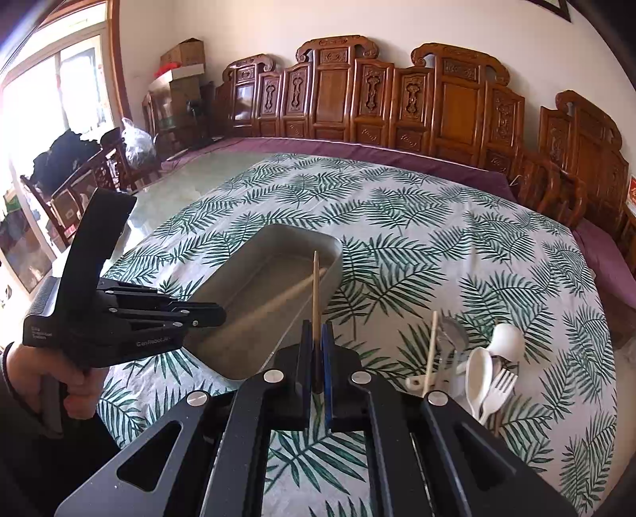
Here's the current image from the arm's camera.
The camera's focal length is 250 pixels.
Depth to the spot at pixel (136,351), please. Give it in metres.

0.111m.

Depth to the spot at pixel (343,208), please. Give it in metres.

0.453m.

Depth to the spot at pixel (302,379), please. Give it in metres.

0.081m.

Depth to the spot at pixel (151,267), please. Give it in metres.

0.369m.

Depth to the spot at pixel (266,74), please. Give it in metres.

1.241m.

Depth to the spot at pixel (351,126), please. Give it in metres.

1.179m.

